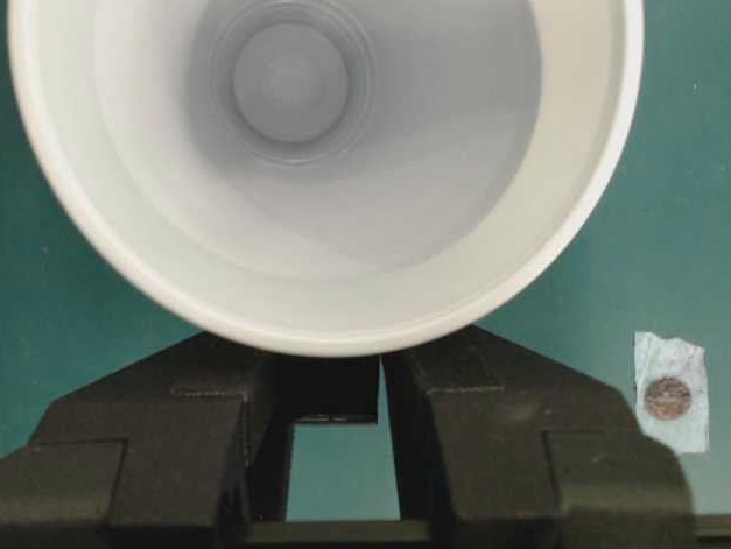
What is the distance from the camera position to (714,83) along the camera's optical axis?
0.585 feet

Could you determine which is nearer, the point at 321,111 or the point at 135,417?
the point at 135,417

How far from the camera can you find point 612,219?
7.19 inches

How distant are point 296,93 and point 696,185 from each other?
99 mm

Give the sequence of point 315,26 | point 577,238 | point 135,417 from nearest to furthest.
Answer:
1. point 135,417
2. point 315,26
3. point 577,238

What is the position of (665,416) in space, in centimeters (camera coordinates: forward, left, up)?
(18.7, -7.5, -3.6)

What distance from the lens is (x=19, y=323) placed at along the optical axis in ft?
0.63

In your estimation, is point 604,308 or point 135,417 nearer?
point 135,417

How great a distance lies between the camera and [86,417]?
0.09 m

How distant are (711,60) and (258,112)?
0.11m

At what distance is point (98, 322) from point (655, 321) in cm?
14.1

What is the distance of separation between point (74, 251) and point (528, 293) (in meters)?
0.12

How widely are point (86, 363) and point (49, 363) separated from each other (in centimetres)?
1.0

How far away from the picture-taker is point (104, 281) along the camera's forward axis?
189mm

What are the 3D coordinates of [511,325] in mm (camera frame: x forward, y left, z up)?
(186, -36, -13)

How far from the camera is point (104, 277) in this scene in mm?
189

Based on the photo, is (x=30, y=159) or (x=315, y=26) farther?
(x=30, y=159)

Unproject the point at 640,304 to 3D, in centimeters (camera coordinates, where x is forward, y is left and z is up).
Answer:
(18.5, -6.8, -0.7)

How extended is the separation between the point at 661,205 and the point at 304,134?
0.09 meters

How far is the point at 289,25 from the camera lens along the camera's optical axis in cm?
16.4

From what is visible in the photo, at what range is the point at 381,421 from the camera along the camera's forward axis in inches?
7.43

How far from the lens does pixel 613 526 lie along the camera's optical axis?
0.239 ft

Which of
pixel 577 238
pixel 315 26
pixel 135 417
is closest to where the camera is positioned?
pixel 135 417
